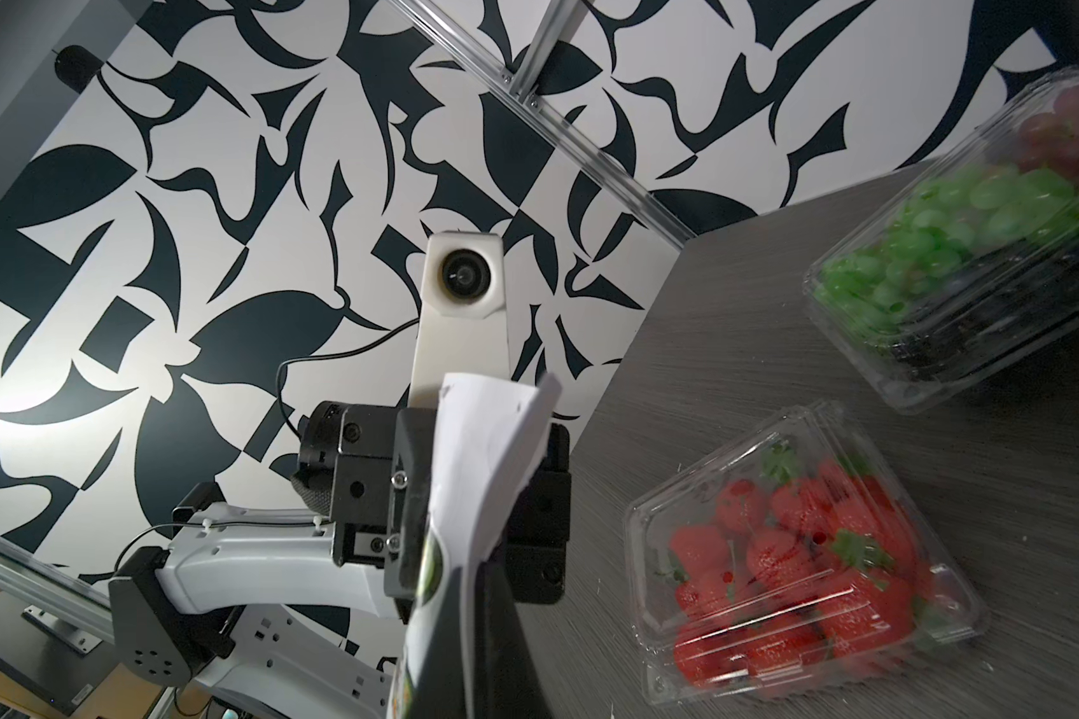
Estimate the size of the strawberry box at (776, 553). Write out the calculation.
Actual size ≈ 20.7 cm
Edges: (631, 585), (925, 521)
Size in pixels = √((925 − 631)² + (585 − 521)²) = 301 px
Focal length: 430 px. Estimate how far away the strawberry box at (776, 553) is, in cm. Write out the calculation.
Depth = focal length × actual size / size in pixels = 430 × 20.7 / 301 = 29.6 cm
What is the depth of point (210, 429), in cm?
66.9
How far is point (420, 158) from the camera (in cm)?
73.6
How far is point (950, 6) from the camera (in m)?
0.36
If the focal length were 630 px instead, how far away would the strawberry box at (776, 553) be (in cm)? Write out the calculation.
Depth = focal length × actual size / size in pixels = 630 × 20.7 / 301 = 43.3 cm
